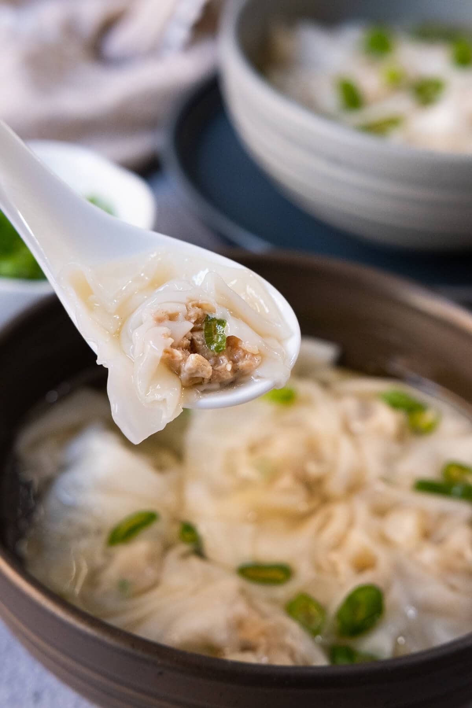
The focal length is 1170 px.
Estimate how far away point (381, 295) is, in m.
0.28
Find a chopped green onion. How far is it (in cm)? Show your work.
Pixel: (359, 610)
Opposite edges: (340, 635), (378, 587)
Size in the image = √((378 − 340)² + (635 − 587)²) = 61 px
True size ≈ 1.3 cm
Depth = focal length × true size / size in the image = 1170 × 1.3 / 61 = 24.9 cm
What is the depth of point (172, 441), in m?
0.28
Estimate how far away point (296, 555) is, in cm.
25.4
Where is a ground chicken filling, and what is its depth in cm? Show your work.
Pixel: (202, 356)
Opposite edges: (154, 318), (247, 375)
Size in the image = √((247 − 154)² + (375 − 318)²) = 109 px
True size ≈ 2.0 cm
Depth = focal length × true size / size in the image = 1170 × 2.0 / 109 = 21.5 cm
